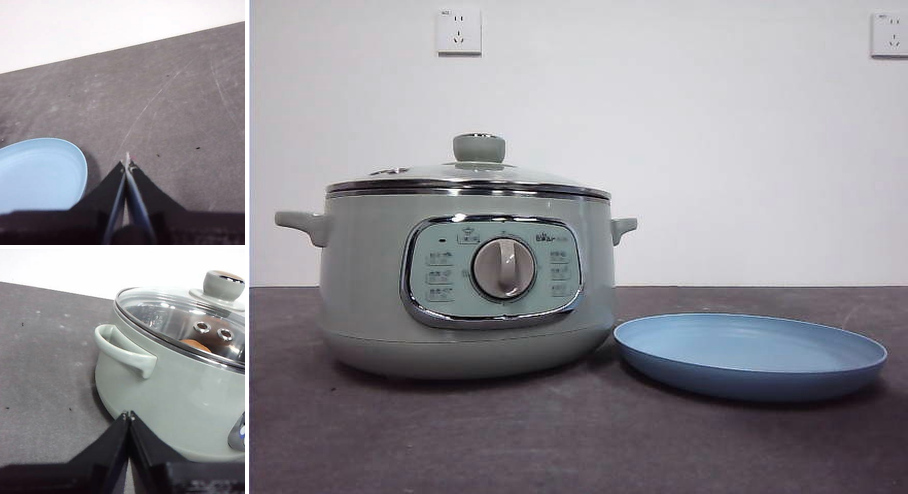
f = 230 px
Fingertips: closer than 10 inches to the steamer at (175, 402)? True or false?
=> True.
